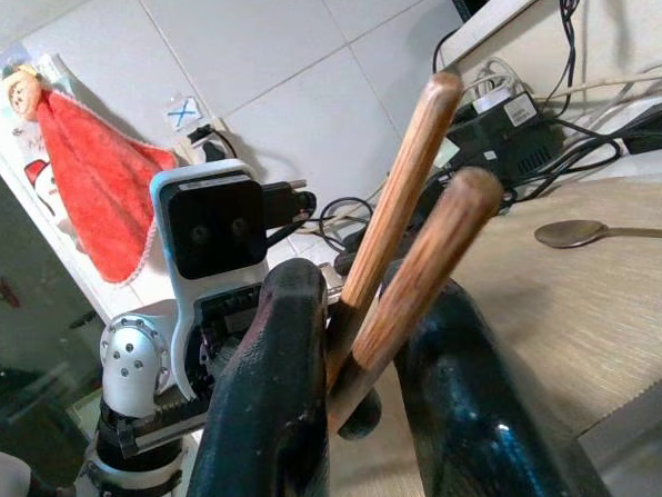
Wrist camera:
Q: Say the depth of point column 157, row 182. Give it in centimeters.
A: ~19.5 cm
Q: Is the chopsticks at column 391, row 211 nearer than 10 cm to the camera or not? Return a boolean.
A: True
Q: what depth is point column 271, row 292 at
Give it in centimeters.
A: ~8.1 cm
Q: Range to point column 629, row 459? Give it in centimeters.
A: ~17.5 cm
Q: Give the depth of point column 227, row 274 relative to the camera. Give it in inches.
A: ~8.2 in
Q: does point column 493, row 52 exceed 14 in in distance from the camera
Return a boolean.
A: True
